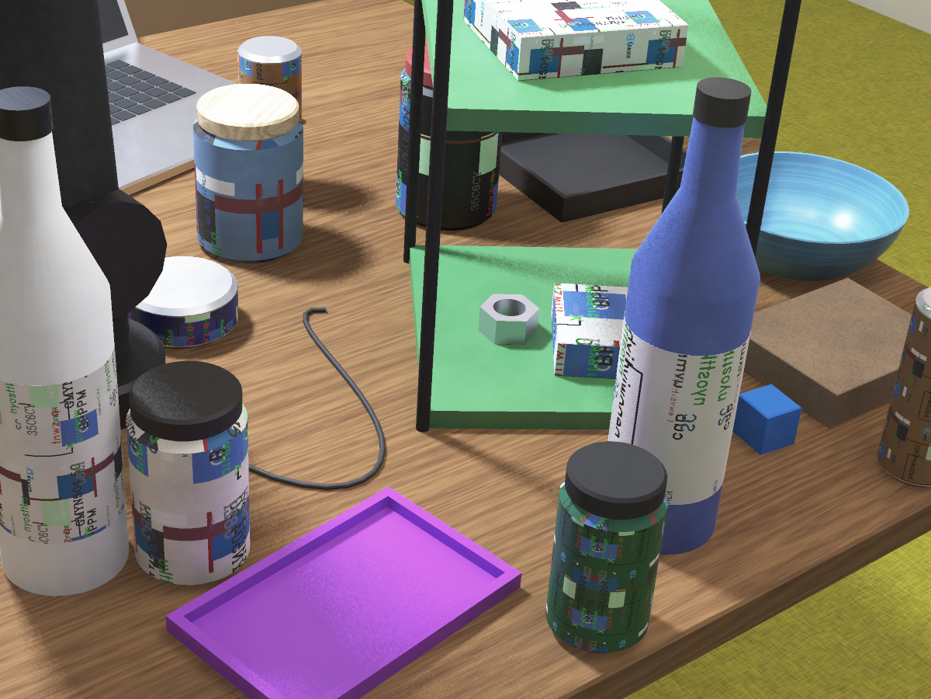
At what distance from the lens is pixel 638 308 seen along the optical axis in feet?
3.041

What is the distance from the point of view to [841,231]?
1.361 metres

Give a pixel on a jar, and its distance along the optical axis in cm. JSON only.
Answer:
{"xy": [607, 547], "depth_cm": 87.2}

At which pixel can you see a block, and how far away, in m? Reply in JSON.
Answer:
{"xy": [766, 419], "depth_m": 1.081}

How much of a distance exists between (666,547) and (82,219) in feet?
1.377

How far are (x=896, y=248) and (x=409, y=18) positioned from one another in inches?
64.56

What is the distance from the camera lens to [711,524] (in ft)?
3.315

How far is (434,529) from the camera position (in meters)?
0.994

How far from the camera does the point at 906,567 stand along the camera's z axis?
90.09 inches

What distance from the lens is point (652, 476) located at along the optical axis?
87.7cm

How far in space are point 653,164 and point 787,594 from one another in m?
0.577

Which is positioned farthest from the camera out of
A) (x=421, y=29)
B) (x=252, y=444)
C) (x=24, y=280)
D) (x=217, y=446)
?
(x=421, y=29)

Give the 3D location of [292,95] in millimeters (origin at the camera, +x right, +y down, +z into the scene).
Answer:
(-144, -213, 1324)

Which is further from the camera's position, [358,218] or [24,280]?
[358,218]

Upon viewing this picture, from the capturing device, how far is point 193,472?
89.8cm

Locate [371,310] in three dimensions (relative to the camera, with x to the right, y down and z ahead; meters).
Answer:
(-0.073, -0.030, 1.230)

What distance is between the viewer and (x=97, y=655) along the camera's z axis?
2.944ft

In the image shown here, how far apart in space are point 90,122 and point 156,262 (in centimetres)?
11.0

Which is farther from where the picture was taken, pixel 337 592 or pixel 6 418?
pixel 337 592
